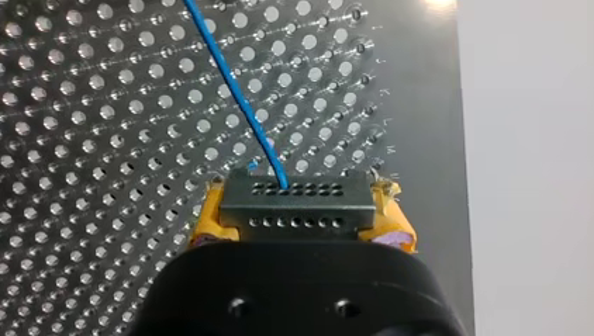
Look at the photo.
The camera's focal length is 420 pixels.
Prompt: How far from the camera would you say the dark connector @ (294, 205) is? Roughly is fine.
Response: About 12 cm

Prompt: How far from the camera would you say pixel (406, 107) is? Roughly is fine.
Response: About 31 cm

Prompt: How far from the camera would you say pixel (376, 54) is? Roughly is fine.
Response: About 30 cm

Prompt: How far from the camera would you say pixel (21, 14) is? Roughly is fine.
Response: About 29 cm

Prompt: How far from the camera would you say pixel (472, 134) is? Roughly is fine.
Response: About 33 cm

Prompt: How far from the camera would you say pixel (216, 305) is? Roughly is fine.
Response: About 7 cm

